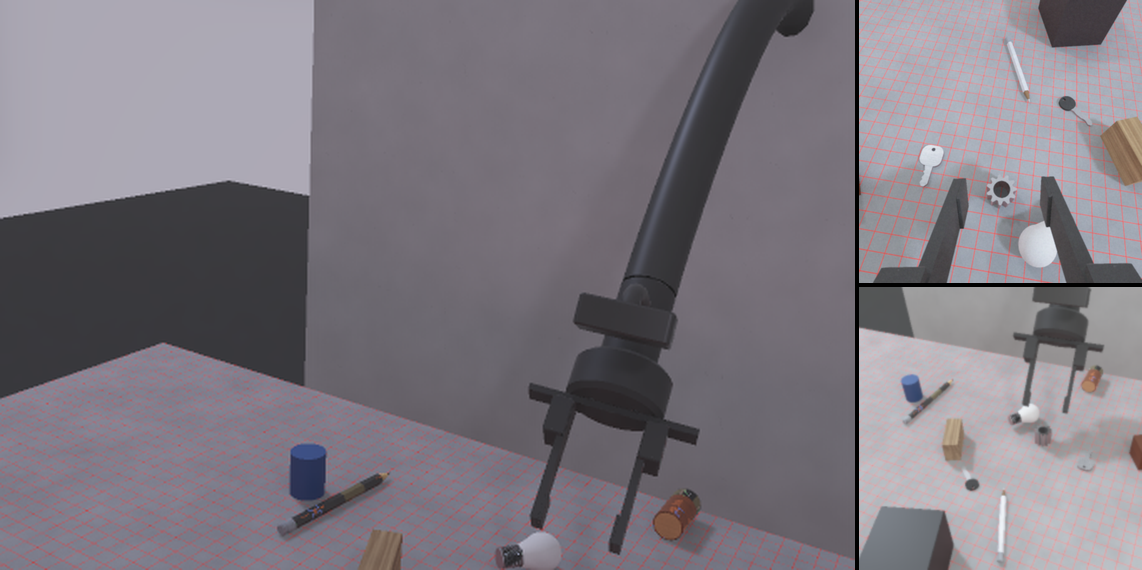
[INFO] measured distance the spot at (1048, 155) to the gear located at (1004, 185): 59 mm
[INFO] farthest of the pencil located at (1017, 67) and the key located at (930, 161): The pencil
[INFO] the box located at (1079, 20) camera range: 253 mm
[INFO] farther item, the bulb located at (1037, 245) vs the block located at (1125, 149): The block
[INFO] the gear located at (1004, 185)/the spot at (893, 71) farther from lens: The spot at (893, 71)
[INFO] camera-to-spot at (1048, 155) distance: 216 mm
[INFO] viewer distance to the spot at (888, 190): 192 mm
